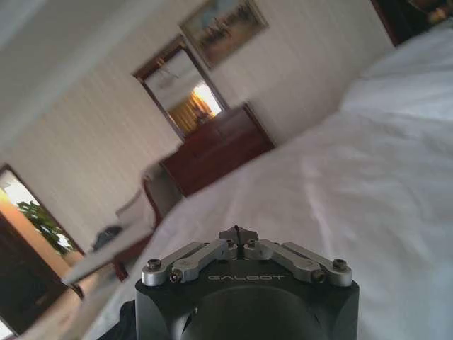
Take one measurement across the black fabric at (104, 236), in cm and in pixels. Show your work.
Actual size ≈ 42.9 cm
Edge pixels: (92, 246), (119, 226)
Size in the image = √((119 - 92)² + (246 - 226)²) = 34 px
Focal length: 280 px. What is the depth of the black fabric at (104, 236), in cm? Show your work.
Distance from the camera = focal length · actual size / size in the image = 280 · 42.9 / 34 = 353.3 cm
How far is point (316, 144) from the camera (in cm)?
102.9
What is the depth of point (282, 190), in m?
0.82
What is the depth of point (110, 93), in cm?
339.9
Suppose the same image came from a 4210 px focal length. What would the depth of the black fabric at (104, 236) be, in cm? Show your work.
Distance from the camera = focal length · actual size / size in the image = 4210 · 42.9 / 34 = 5312.0 cm
